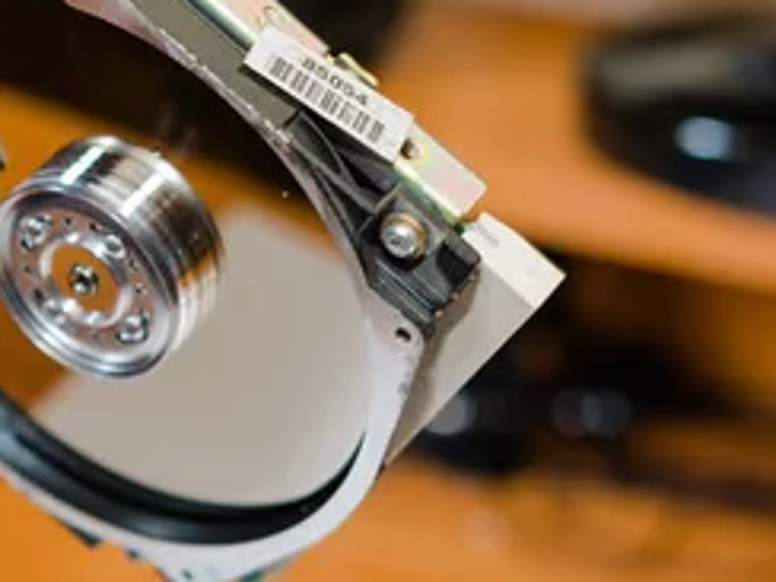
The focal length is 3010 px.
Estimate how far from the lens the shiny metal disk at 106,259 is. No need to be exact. Maybe 38 cm.
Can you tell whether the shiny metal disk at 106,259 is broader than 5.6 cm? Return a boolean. false
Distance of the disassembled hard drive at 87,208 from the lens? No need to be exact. 38 cm from the camera.
